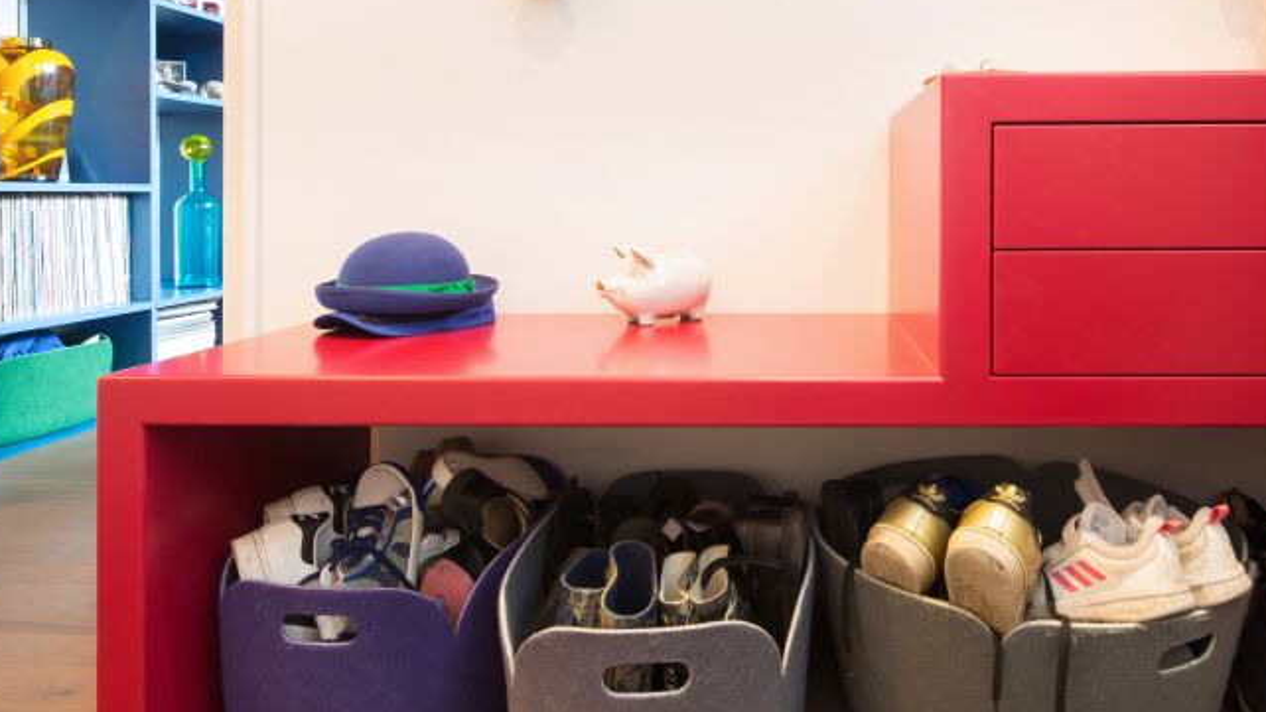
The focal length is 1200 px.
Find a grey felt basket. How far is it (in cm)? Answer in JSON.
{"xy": [1032, 681], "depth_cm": 127.0}
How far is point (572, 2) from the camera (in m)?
1.830
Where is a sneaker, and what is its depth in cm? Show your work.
Position in the image: (1115, 565)
Edge pixels: (1065, 525), (1186, 612)
Size in pixels = sqrt((1186 - 1065)**2 + (612 - 525)**2) = 149 px
Actual size ~ 16.2 cm
Depth = focal length * actual size / size in pixels = 1200 * 16.2 / 149 = 130.5 cm
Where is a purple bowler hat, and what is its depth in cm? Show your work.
Position in the image: (407, 288)
Edge pixels: (314, 292), (497, 284)
Size in pixels = sqrt((497 - 314)**2 + (292 - 284)**2) = 183 px
Actual size ~ 24.8 cm
Depth = focal length * actual size / size in pixels = 1200 * 24.8 / 183 = 162.6 cm
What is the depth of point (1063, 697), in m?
1.266
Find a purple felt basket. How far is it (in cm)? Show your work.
Position in the image: (359, 677)
Edge pixels: (221, 685), (501, 669)
Size in pixels = sqrt((501 - 221)**2 + (685 - 669)**2) = 280 px
Actual size ~ 31.5 cm
Depth = focal length * actual size / size in pixels = 1200 * 31.5 / 280 = 135.0 cm
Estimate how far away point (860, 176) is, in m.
1.812
